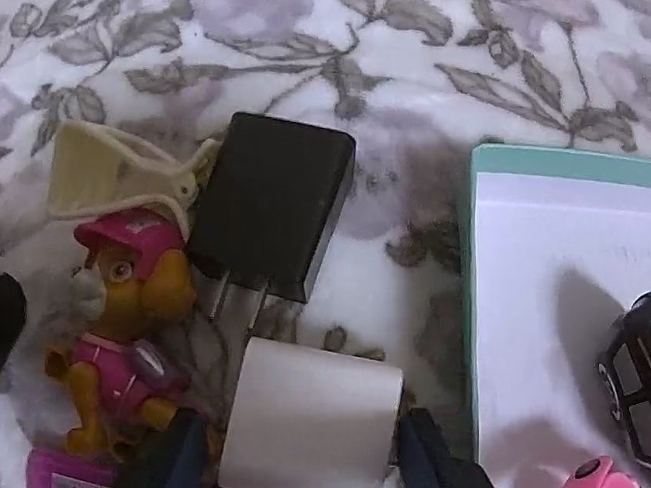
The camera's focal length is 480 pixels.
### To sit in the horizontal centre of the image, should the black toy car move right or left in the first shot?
left

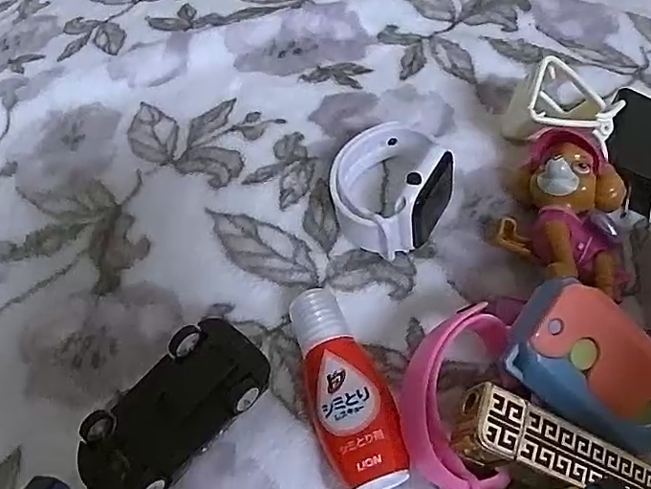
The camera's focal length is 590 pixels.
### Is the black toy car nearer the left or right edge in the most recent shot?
left

